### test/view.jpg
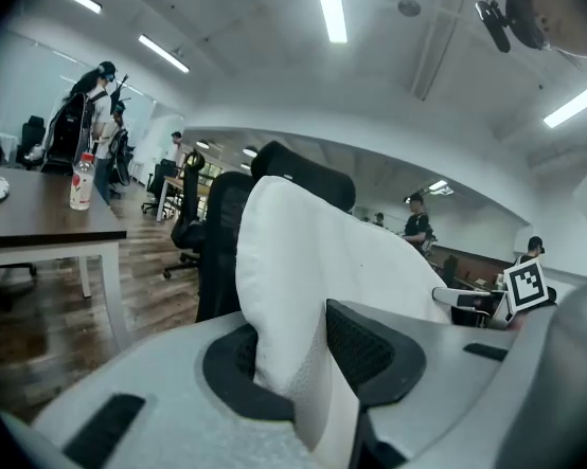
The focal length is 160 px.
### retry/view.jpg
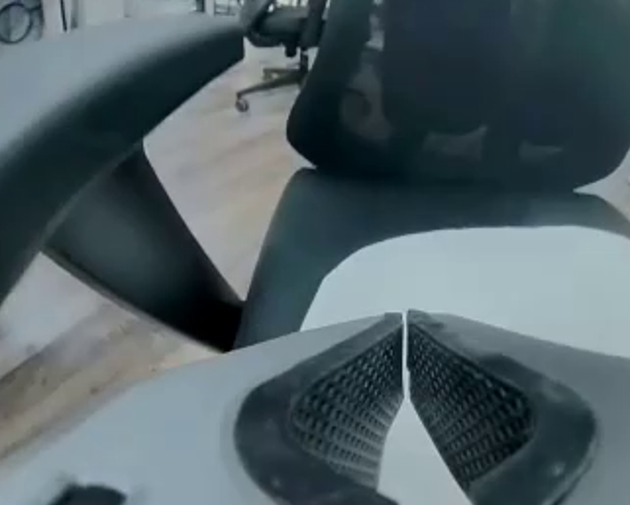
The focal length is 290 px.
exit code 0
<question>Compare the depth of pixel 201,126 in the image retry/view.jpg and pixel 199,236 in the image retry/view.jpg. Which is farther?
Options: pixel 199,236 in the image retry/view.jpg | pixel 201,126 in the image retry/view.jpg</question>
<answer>pixel 201,126 in the image retry/view.jpg</answer>
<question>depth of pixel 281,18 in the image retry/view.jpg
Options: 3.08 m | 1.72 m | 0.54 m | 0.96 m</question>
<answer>0.96 m</answer>
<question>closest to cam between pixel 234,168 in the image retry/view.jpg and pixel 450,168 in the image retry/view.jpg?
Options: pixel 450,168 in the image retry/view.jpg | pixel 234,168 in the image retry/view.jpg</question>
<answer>pixel 450,168 in the image retry/view.jpg</answer>
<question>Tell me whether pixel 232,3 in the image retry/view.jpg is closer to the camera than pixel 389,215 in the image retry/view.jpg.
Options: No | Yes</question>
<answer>No</answer>
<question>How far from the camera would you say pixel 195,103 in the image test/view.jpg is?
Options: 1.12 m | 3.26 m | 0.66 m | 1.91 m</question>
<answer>3.26 m</answer>
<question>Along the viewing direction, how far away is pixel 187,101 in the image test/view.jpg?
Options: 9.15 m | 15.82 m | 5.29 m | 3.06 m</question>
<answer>3.06 m</answer>
